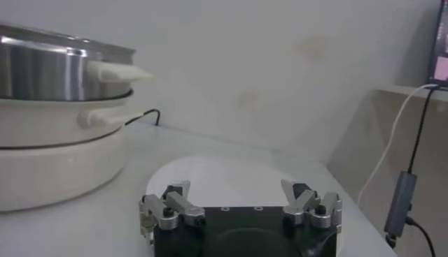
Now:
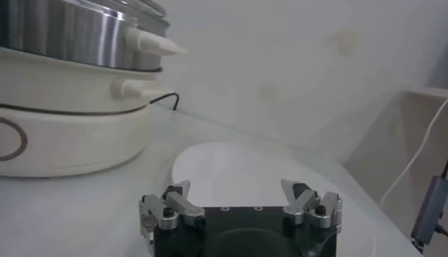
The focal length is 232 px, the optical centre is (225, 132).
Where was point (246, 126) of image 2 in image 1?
[227, 136]
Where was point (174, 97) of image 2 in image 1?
[155, 113]
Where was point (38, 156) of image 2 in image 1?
[12, 191]
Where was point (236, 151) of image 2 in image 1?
[214, 163]
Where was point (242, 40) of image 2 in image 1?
[216, 53]
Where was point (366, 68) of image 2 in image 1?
[336, 71]
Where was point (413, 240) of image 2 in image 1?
[386, 234]
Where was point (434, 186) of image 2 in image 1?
[401, 181]
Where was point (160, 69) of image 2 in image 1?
[131, 92]
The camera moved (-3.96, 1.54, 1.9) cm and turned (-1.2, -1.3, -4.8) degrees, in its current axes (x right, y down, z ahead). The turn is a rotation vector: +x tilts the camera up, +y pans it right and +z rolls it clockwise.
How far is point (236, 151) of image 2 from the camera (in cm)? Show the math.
Match in image 1: (214, 163)
Lens distortion: small
With the camera's turn undone = (214, 163) rotated by (1.2, 1.3, 4.8) degrees = (217, 157)
Parallax in x = 217 − 236 = -19 px
Pixels from centre = 217 − 225 = -8 px
Depth = (focal length × move right − pixels from centre × move ahead) / parallax = (232 × (-3.96) − (-8) × 1.9) / (-19) = (-918.72 − (-15.2)) / (-19) = -903.52 / (-19) = 47.6 cm
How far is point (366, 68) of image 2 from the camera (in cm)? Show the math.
Match in image 1: (336, 71)
Lens distortion: small
With the camera's turn undone = (336, 71) rotated by (1.2, 1.3, 4.8) degrees = (348, 75)
Parallax in x = 348 − 366 = -18 px
Pixels from centre = 348 − 225 = 123 px
Depth = (focal length × move right − pixels from centre × move ahead) / parallax = (232 × (-3.96) − 123 × 1.9) / (-18) = (-918.72 − 233.7) / (-18) = -1152.42 / (-18) = 64.0 cm
